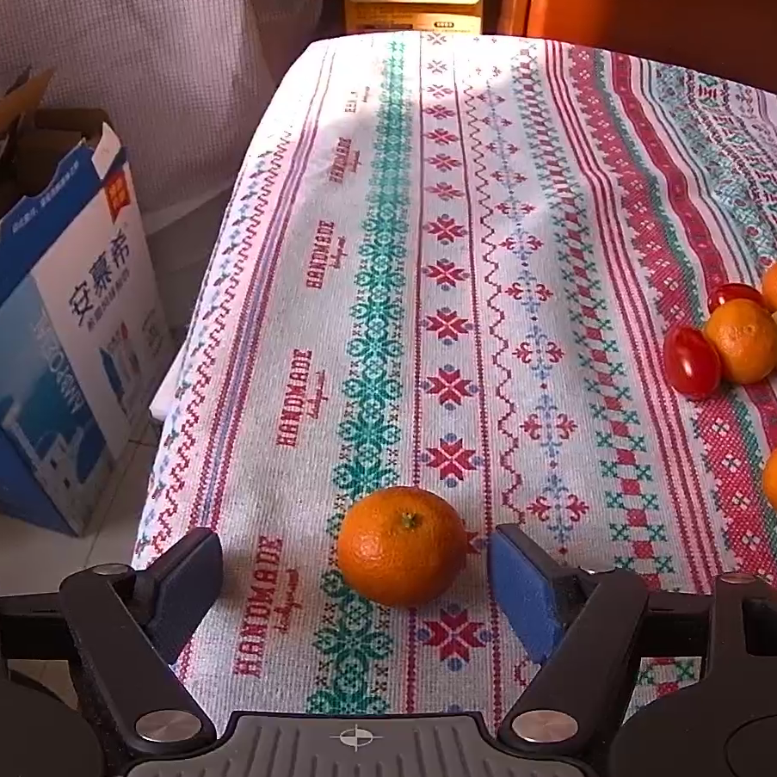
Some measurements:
**Question:** Which is it in the photo: is the lone orange at (403, 545) to the left or to the right of the blue carton at (14, 342)?
**Answer:** right

**Question:** is a 0.07 metres opening between the fingers wide enough for the lone orange at (403, 545)? Yes or no?
**Answer:** yes

**Question:** From the camera's point of view, does the blue carton at (14, 342) need to move closer or farther to get to the lone orange at (403, 545)?
**Answer:** closer

**Question:** To bring the blue carton at (14, 342) over to the lone orange at (403, 545), does the robot need to move it down or up in the image?
**Answer:** down

